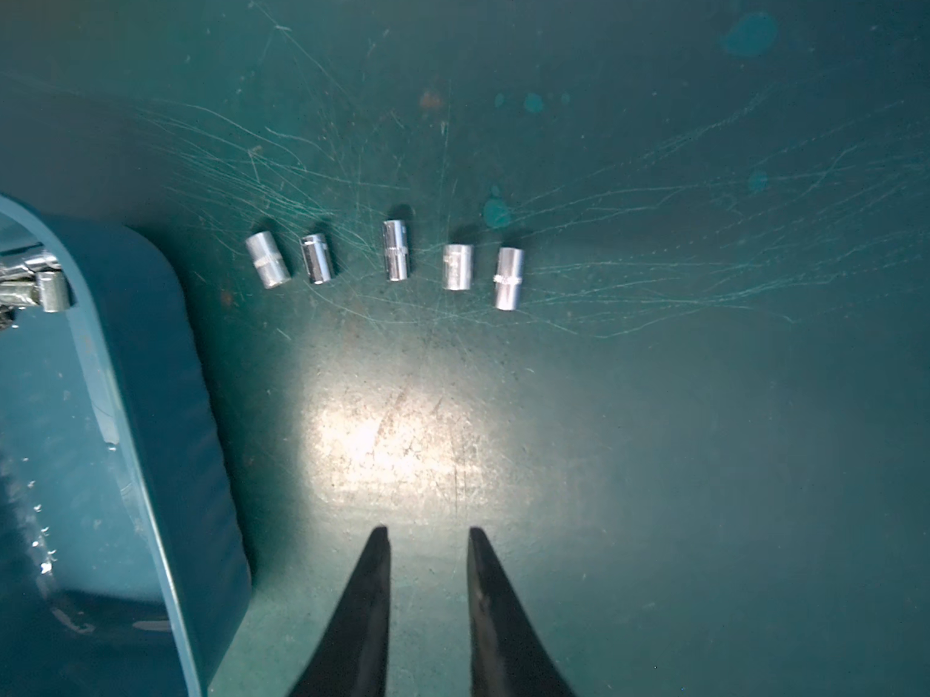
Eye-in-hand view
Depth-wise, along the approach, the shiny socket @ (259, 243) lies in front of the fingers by 124 millimetres.
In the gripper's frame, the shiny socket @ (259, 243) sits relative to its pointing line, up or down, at 39 millimetres up.
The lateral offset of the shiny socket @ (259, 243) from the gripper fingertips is 74 millimetres left.
